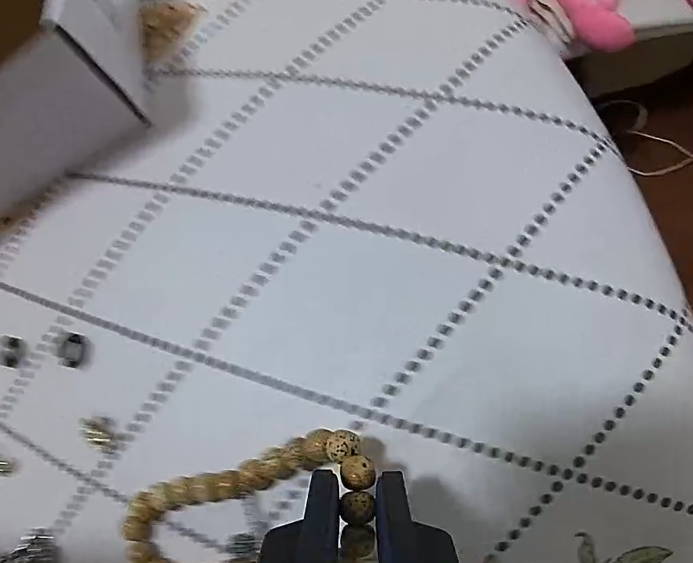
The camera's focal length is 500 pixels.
Query: What distance is the spot at (438, 273) from the camera at?
Result: 154 millimeters
Query: how far is it the spot at (424, 422) to the spot at (64, 451)
Result: 136 millimeters
Query: Say the depth of the spot at (424, 422).
Result: 141 millimeters
Query: please estimate depth for the spot at (64, 451)
Result: 161 millimeters
Query: Estimate the distance that separates the spot at (608, 484) and the spot at (535, 454).
Result: 26 millimeters
